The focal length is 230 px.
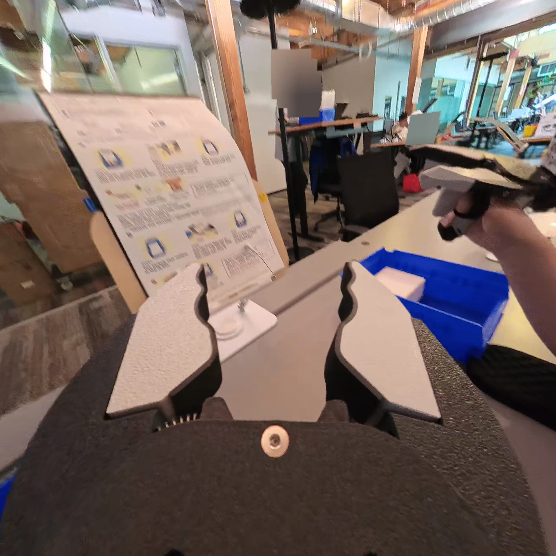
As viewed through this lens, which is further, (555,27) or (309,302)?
(555,27)

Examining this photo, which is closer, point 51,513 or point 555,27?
point 51,513

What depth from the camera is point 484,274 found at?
0.52 metres

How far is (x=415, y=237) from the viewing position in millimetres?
1017

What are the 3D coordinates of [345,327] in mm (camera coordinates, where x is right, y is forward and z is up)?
(24, 83, -18)

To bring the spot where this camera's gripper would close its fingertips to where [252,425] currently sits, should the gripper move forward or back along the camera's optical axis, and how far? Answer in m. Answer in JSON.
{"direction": "back", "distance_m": 0.092}

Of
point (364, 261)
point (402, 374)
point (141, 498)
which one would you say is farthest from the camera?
point (364, 261)

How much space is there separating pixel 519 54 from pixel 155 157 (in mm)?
7795

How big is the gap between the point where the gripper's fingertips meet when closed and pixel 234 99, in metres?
3.25

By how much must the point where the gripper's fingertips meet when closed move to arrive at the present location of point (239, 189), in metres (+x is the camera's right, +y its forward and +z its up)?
(-0.079, 0.349, 0.178)

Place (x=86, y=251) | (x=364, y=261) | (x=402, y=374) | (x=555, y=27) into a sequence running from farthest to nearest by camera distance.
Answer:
(x=555, y=27) > (x=86, y=251) > (x=364, y=261) > (x=402, y=374)

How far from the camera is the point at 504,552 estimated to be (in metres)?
0.04

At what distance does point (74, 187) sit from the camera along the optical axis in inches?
89.76

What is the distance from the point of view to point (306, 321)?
1.937 ft

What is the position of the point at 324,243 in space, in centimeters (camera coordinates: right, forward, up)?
(56.6, 282.2, 42.2)

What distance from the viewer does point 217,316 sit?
0.64 meters

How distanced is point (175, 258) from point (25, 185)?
2771 millimetres

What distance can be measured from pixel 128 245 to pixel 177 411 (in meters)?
0.39

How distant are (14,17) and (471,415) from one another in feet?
16.93

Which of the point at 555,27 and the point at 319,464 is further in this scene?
the point at 555,27

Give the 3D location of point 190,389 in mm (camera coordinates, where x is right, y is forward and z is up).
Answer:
(-24, 65, -31)

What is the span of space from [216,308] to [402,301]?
1.214 ft

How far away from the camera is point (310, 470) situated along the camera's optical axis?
4.5cm

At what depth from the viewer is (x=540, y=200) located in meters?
0.28

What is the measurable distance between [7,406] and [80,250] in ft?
5.27

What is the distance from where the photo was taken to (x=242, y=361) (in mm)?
504

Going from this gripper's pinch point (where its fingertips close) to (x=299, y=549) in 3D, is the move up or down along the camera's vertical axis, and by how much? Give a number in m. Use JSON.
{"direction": "down", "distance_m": 0.051}
